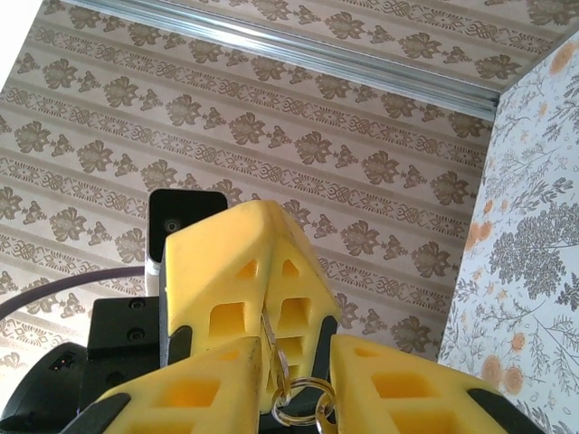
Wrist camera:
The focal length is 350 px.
* **viewer distance to the surface at (290,280) (cm):** 10
* **further back: the surface at (121,301) or the surface at (56,300):** surface at (56,300)
* **shallower of the surface at (534,231) and the surface at (477,22):** surface at (534,231)
* **further back: the surface at (73,382) or the surface at (225,39):** surface at (225,39)
